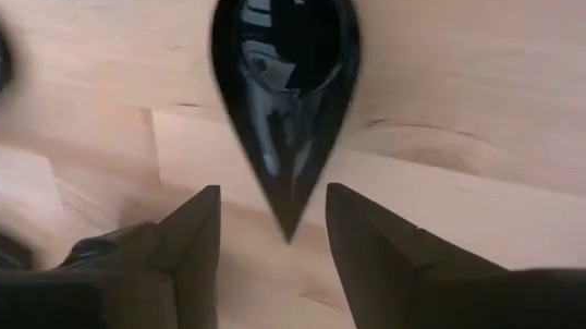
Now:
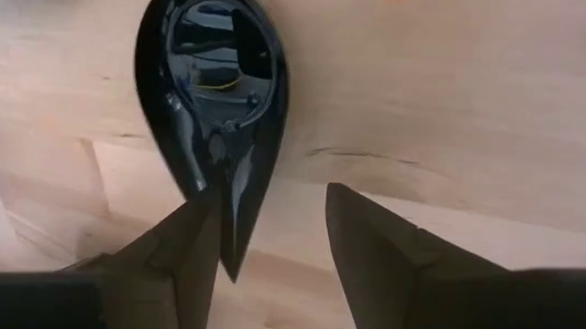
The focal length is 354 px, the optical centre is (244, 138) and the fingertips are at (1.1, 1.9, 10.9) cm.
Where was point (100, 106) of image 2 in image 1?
[164, 75]
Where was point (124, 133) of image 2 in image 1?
[185, 103]
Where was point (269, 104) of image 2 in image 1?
[336, 76]
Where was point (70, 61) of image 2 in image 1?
[139, 30]
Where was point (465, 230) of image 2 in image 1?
[515, 203]
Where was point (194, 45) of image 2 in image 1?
[270, 15]
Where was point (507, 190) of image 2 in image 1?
[561, 163]
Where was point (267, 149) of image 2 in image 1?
[330, 121]
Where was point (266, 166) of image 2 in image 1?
[328, 137]
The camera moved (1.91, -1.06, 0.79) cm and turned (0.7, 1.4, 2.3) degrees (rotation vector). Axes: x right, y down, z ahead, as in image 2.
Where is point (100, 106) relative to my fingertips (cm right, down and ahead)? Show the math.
Match in image 1: (164, 75)
Lens distortion: small
Corrected for the turn = (164, 75) rotated by (-0.7, -1.4, -2.3) degrees = (153, 83)
Shift in x = 153 − 100 = 53 px
Pixels from centre = 153 − 244 = -91 px
Depth = (focal length × move right − pixels from centre × move ahead) / shift = (354 × 1.91 − (-91) × 0.79) / 53 = (676.14 − (-71.89)) / 53 = 748.03 / 53 = 14.1 cm
Right of the camera = (x − centre x) × depth / focal length = (100 − 244) × 14.1 / 354 = -5.7 cm
Down from the camera = (y − centre y) × depth / focal length = (106 − 138) × 14.1 / 354 = -1.3 cm
Offset = (right, down, depth) − fingertips = (-5.7, -1.3, 14.1) − (1.1, 1.9, 10.9) = (-6.8, -3.2, 3.2) cm
Between the fingers? no
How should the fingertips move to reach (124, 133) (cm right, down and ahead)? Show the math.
Match in image 1: (185, 103)
Lens distortion: small
Corrected for the turn = (185, 103) rotated by (-0.7, -1.4, -2.3) degrees = (175, 110)
Shift in x = 175 − 124 = 51 px
Pixels from centre = 175 − 244 = -69 px
Depth = (focal length × move right − pixels from centre × move ahead) / shift = (354 × 1.91 − (-69) × 0.79) / 51 = (676.14 − (-54.51)) / 51 = 730.65 / 51 = 14.3 cm
Right of the camera = (x − centre x) × depth / focal length = (124 − 244) × 14.3 / 354 = -4.8 cm
Down from the camera = (y − centre y) × depth / focal length = (133 − 138) × 14.3 / 354 = -0.2 cm
Offset = (right, down, depth) − fingertips = (-4.8, -0.2, 14.3) − (1.1, 1.9, 10.9) = (-5.9, -2.1, 3.4) cm
Between the fingers? no
